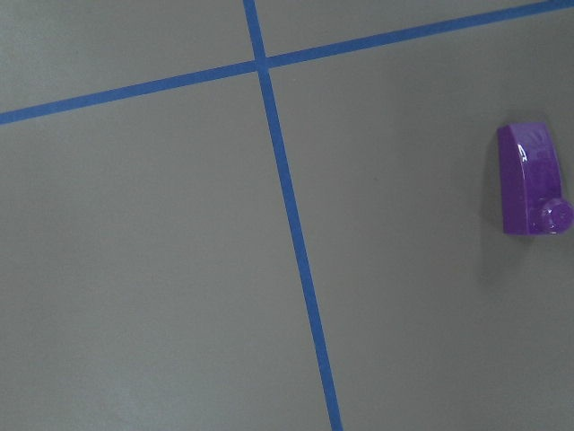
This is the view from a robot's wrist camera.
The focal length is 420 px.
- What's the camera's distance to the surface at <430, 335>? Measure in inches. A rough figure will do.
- 15 inches
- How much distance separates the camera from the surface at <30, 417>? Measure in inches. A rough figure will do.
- 15 inches
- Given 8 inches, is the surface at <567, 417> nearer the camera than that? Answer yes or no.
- No
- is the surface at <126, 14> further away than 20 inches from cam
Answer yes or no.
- No
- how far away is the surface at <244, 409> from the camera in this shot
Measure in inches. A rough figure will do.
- 15 inches
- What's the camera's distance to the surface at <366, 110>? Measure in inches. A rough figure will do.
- 15 inches
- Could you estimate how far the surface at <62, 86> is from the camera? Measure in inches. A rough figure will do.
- 15 inches
